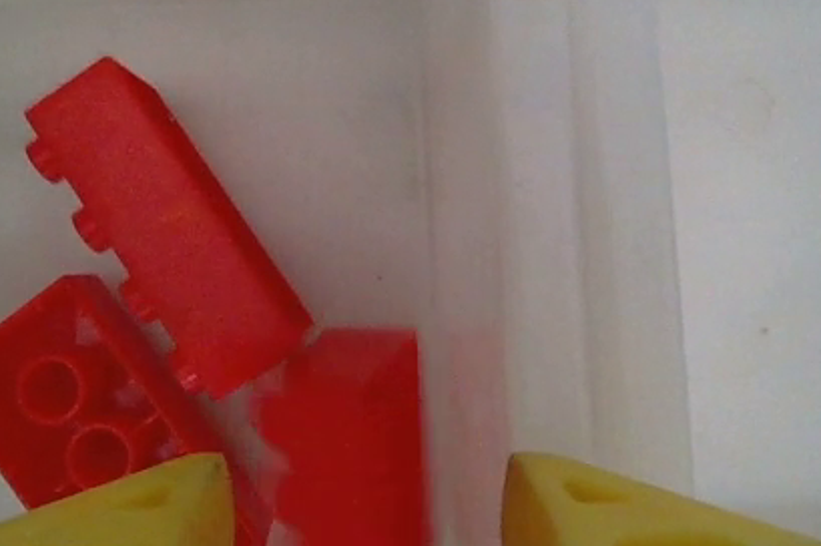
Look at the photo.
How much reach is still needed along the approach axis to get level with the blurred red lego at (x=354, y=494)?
About 3.4 cm.
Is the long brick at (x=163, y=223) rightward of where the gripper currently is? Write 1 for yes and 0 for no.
0
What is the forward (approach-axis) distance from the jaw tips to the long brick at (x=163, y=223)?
5.5 cm from the fingertips.
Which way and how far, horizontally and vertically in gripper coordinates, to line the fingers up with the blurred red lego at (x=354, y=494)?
Shift 0.2 cm to the left and 3.5 cm down.
